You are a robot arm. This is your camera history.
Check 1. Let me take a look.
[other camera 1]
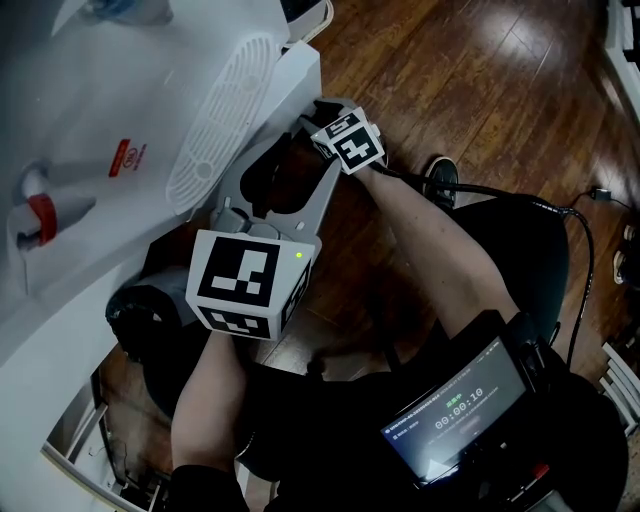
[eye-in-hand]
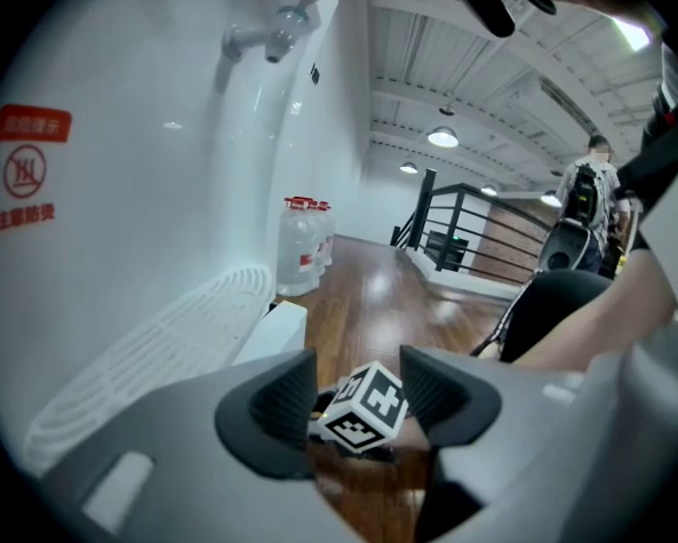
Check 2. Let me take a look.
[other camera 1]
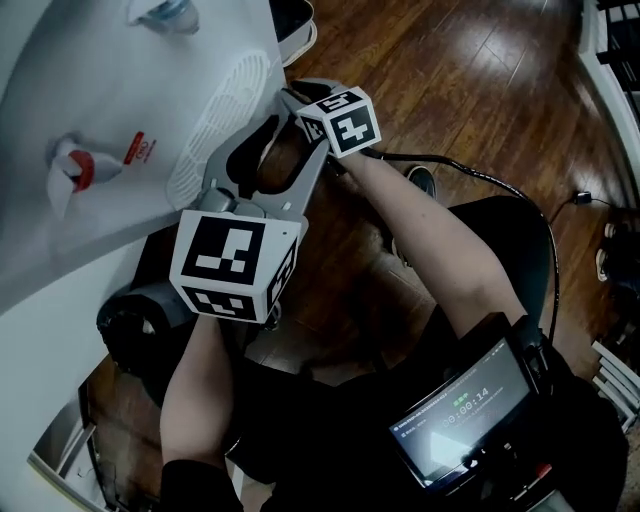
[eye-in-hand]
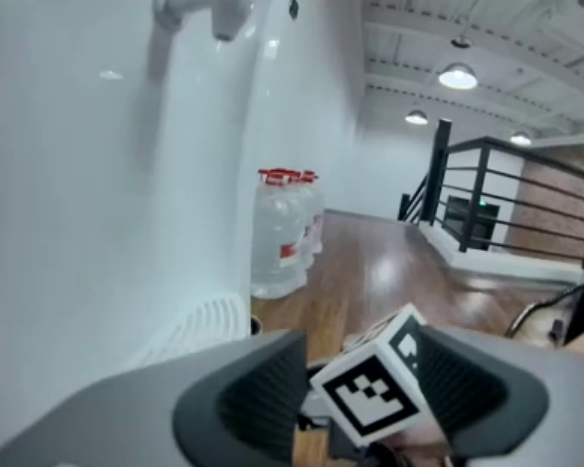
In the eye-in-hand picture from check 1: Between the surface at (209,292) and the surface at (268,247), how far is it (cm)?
Approximately 8.3 centimeters
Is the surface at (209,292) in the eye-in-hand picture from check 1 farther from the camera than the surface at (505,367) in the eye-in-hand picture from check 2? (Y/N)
Y
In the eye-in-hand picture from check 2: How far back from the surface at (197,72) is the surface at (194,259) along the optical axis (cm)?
Approximately 4.9 centimeters
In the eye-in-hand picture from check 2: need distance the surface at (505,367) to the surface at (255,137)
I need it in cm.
Approximately 20.4 centimeters
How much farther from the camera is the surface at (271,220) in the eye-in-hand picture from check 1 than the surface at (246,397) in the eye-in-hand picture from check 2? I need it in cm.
10.7 centimeters
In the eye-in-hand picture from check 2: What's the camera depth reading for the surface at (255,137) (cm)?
Approximately 17.6 centimeters
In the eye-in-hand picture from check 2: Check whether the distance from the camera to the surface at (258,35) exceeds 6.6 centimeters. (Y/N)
Y
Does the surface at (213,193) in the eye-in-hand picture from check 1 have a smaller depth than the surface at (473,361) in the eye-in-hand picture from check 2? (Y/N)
N
